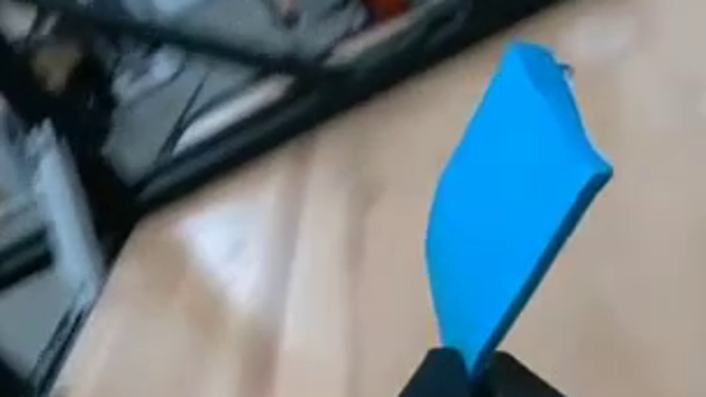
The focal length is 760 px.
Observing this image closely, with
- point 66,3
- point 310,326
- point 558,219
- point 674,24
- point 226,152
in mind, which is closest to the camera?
point 558,219

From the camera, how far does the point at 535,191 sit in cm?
10.1

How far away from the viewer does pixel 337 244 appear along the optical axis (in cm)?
43.8

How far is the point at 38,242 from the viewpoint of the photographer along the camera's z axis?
71.2 centimetres

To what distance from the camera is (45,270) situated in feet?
2.28

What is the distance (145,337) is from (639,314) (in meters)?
0.31

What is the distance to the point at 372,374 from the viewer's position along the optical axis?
0.32 meters

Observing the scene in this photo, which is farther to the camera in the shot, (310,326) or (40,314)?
(40,314)

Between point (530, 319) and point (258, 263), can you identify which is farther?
point (258, 263)

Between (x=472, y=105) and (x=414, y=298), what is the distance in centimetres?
18.3

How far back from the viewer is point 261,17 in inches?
190.08

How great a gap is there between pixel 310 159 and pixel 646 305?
0.34m

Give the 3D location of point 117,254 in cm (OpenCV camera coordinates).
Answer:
(-19.2, 4.6, 62.3)

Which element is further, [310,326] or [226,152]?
[226,152]

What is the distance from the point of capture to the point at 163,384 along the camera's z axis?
1.357 ft

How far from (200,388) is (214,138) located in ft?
1.04

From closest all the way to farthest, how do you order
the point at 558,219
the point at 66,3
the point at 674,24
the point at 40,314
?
the point at 558,219
the point at 674,24
the point at 66,3
the point at 40,314

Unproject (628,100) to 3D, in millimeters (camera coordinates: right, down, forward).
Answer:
(147, -52, 397)

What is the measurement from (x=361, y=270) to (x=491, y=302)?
0.985 feet

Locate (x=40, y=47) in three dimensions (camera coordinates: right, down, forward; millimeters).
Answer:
(-236, -114, 591)

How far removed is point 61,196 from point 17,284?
0.520 feet

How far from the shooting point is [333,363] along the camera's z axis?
1.141ft

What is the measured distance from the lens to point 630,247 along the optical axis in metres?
0.30
